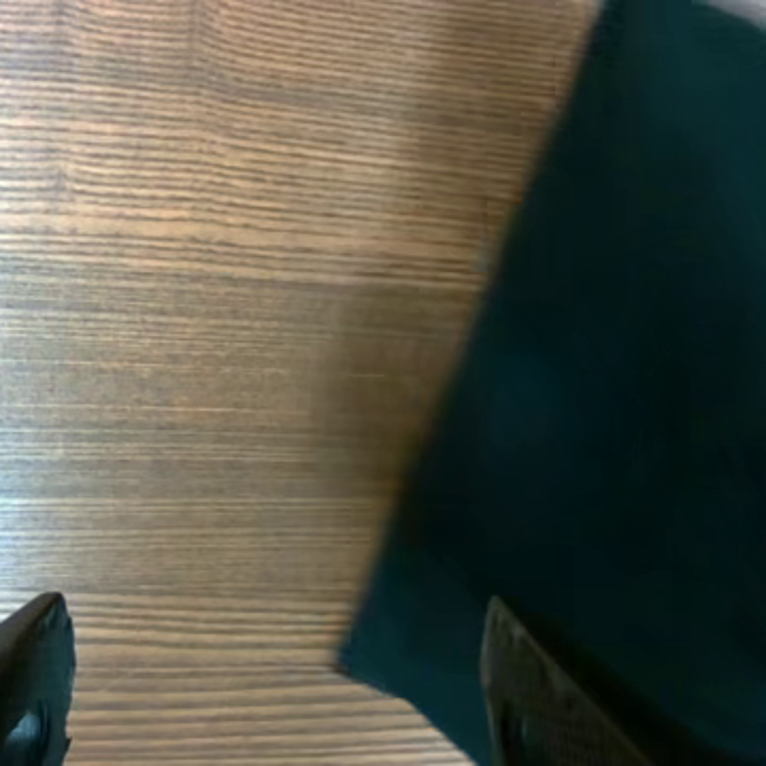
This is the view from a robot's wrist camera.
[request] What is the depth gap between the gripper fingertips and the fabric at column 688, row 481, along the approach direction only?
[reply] 6.0 in more.
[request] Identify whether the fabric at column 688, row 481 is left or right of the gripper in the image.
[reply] The answer is right.
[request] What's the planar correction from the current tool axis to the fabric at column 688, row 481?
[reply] It's 6.2 in right and 3.1 in down in the gripper's frame.
